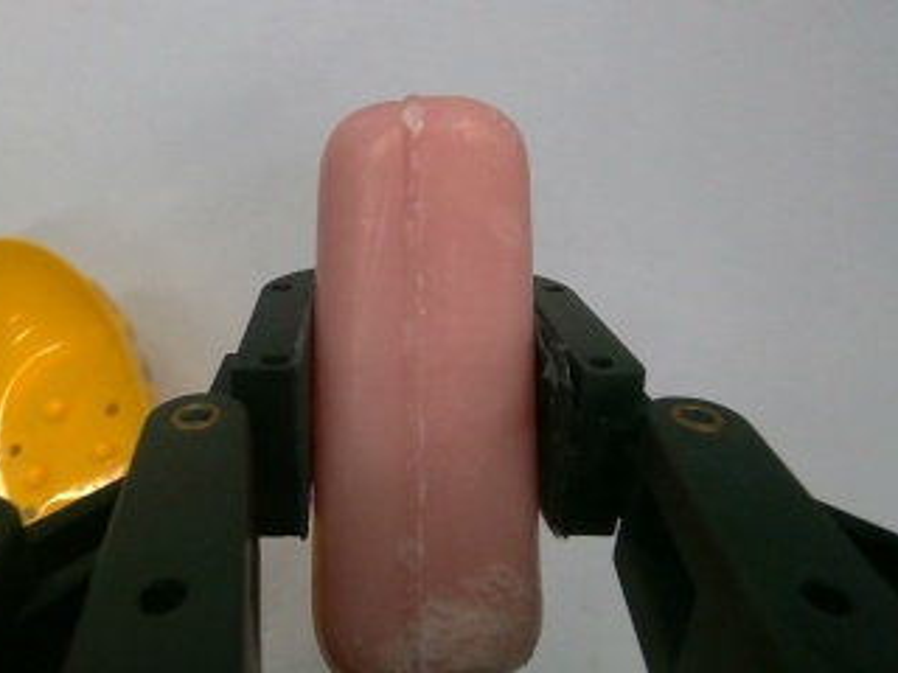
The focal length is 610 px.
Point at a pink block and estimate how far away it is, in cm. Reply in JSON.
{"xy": [427, 604], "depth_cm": 7.6}
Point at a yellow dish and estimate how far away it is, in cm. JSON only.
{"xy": [12, 399], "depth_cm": 19.0}
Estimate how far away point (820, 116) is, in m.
0.266
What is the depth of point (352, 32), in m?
0.271
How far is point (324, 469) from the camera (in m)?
0.085
